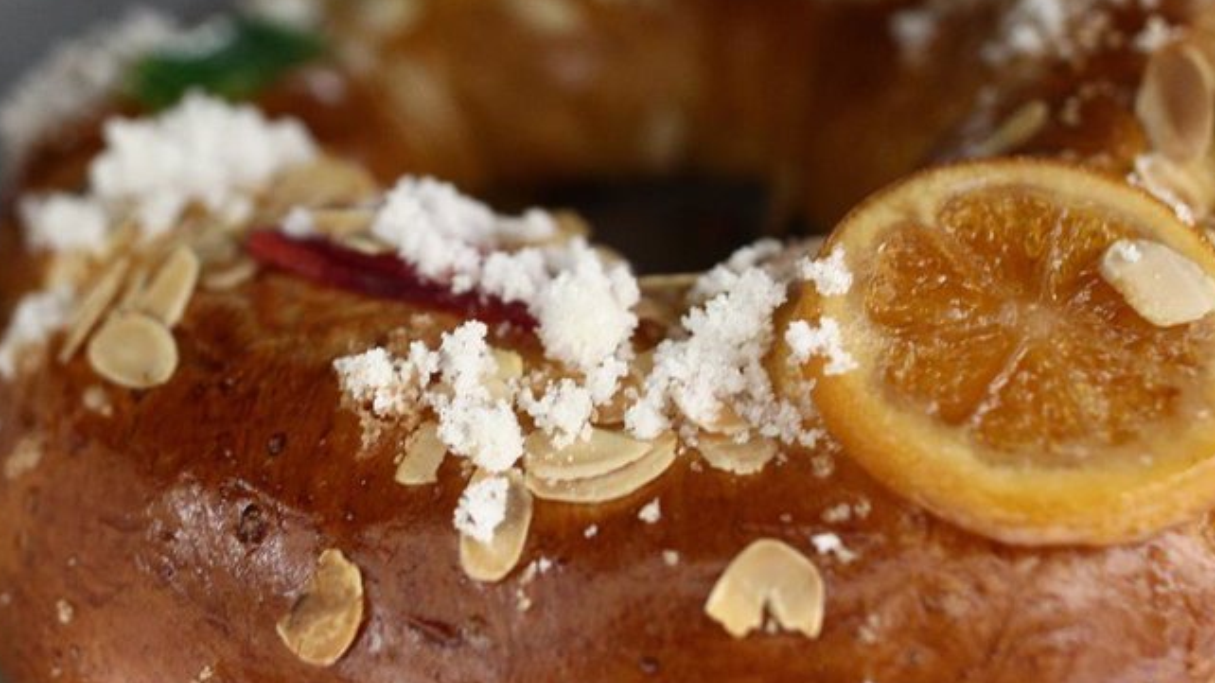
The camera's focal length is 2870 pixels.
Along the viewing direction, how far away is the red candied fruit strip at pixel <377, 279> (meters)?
around 0.427 m
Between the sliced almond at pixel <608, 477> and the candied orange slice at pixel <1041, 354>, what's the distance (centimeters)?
around 6.1 cm
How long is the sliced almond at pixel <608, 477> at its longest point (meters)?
around 0.019 m
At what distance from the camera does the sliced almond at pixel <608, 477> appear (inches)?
around 15.3 in
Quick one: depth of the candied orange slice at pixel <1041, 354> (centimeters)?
around 37.6 cm
